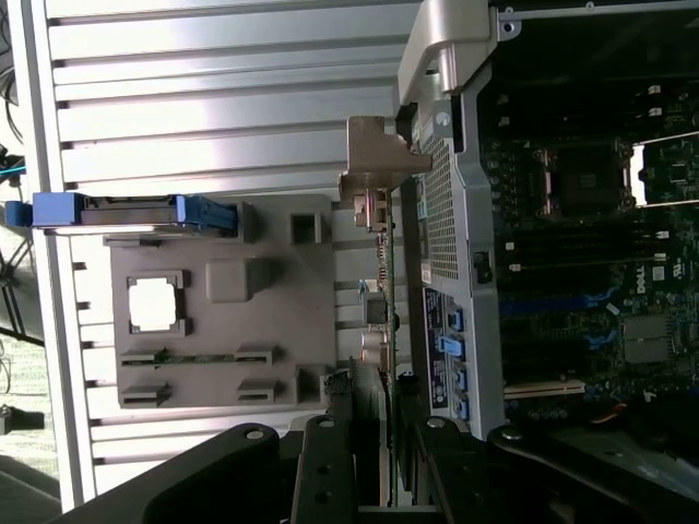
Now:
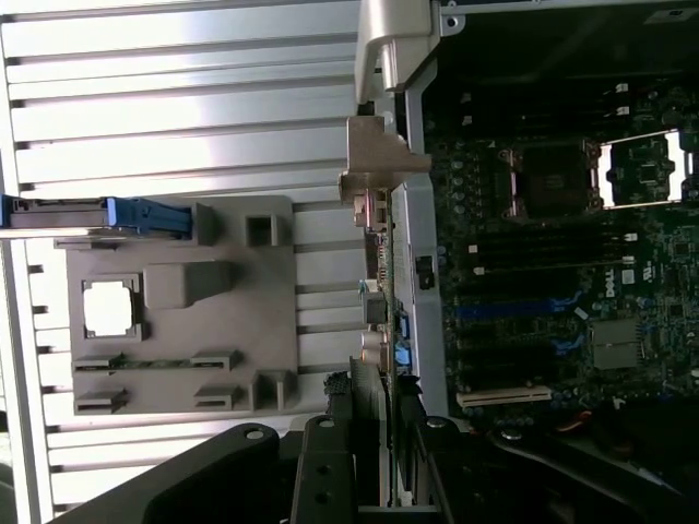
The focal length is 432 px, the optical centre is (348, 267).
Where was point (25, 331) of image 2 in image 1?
[70, 326]
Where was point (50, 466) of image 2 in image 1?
[94, 458]
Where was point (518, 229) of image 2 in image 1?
[552, 227]
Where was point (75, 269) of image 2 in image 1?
[120, 265]
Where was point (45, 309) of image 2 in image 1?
[88, 305]
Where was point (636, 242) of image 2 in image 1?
[667, 240]
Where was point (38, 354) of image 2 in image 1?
[82, 349]
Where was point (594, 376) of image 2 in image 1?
[625, 369]
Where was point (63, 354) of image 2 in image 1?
[107, 349]
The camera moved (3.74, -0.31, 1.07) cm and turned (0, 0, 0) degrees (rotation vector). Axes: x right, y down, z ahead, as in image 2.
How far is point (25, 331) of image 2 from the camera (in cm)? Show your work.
In image 1: (70, 326)
Lens distortion: small
With the camera's turn undone = (70, 326) rotated by (0, 0, 0) degrees = (70, 326)
Shift in x = 70 − 25 = 45 px
Pixels from centre = 70 − 348 = -278 px
Depth = (focal length × move right − pixels from centre × move ahead) / shift = (432 × 3.74 − (-278) × 1.07) / 45 = (1615.68 − (-297.46)) / 45 = 1913.14 / 45 = 42.5 cm
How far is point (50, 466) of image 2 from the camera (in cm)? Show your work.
In image 1: (94, 458)
Lens distortion: small
With the camera's turn undone = (94, 458) rotated by (0, 0, 0) degrees = (94, 458)
Shift in x = 94 − 50 = 44 px
Pixels from centre = 94 − 348 = -254 px
Depth = (focal length × move right − pixels from centre × move ahead) / shift = (432 × 3.74 − (-254) × 1.07) / 44 = (1615.68 − (-271.78)) / 44 = 1887.46 / 44 = 42.9 cm
